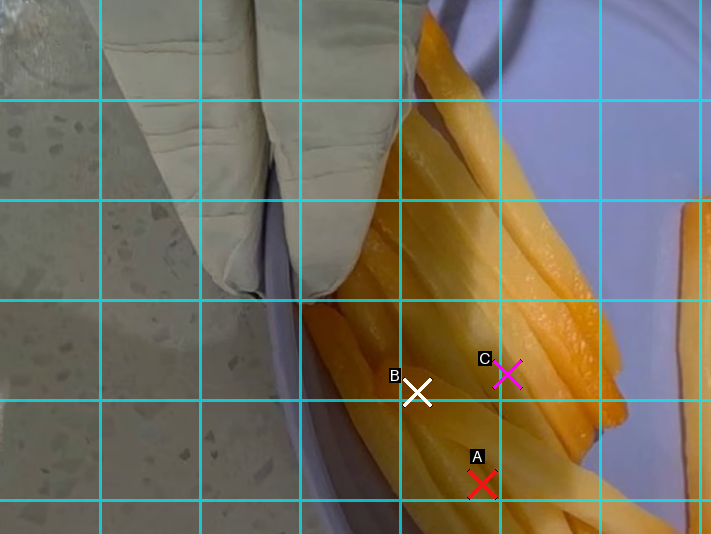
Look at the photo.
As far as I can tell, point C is 156 mm from the camera.
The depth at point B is 144 mm.
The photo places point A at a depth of 151 mm.
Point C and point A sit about 24 mm from each other.
